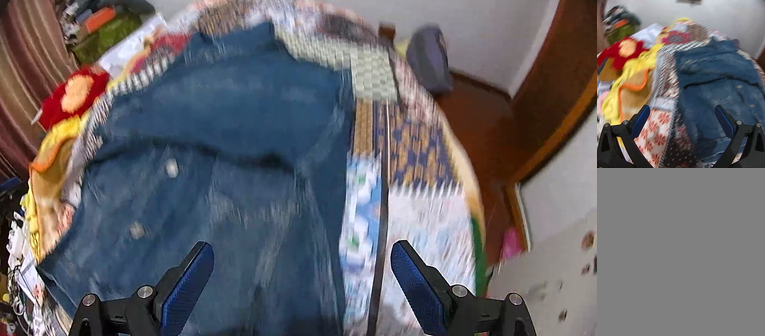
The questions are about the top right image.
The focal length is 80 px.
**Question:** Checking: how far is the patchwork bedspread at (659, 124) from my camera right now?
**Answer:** 0.228 metres

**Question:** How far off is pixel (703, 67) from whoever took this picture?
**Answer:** 0.276 metres

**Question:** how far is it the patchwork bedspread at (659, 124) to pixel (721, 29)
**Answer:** 1.728 metres

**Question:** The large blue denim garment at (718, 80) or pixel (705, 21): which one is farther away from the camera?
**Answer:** pixel (705, 21)

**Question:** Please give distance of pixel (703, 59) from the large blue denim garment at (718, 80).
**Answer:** 0.103 metres

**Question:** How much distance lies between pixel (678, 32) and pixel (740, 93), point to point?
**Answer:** 0.552 metres

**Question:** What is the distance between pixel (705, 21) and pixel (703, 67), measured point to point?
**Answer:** 1.376 metres

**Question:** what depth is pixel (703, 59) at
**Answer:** 0.304 metres

